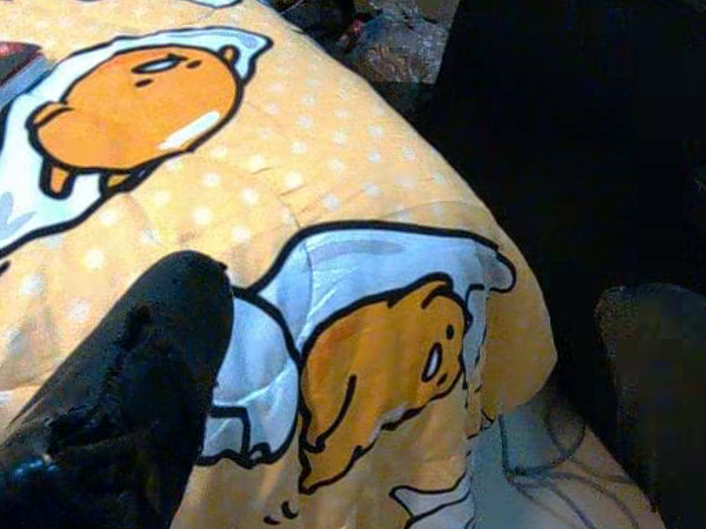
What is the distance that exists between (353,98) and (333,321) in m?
0.171

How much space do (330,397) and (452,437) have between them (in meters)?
0.151

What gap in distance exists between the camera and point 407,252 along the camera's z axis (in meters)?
0.349

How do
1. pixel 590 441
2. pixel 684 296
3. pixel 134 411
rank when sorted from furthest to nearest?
pixel 590 441, pixel 684 296, pixel 134 411

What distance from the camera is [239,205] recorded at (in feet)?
1.046

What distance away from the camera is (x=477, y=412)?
0.465 metres

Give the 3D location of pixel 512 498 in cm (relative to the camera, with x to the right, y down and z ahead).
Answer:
(22.5, 32.9, 78.9)

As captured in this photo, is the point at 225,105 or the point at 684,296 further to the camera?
the point at 225,105

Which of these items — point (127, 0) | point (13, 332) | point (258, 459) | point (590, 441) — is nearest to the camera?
point (13, 332)

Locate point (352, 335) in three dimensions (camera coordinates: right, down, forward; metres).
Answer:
(0.000, 0.042, 0.335)

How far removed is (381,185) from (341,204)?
0.034m

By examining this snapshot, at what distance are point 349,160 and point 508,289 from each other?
18.2 centimetres

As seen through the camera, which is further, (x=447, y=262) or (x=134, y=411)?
(x=447, y=262)

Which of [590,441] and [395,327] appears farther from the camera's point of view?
[590,441]

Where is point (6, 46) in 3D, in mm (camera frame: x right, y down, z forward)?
(-240, -152, 391)

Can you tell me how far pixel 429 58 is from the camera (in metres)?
1.057

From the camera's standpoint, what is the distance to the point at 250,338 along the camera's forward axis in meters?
0.301

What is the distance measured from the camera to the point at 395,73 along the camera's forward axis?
107.1cm

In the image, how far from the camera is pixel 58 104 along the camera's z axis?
1.185 feet

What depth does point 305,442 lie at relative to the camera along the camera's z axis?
343 millimetres

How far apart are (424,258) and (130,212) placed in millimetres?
175

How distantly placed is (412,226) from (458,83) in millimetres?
634

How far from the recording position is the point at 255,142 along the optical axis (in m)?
0.350
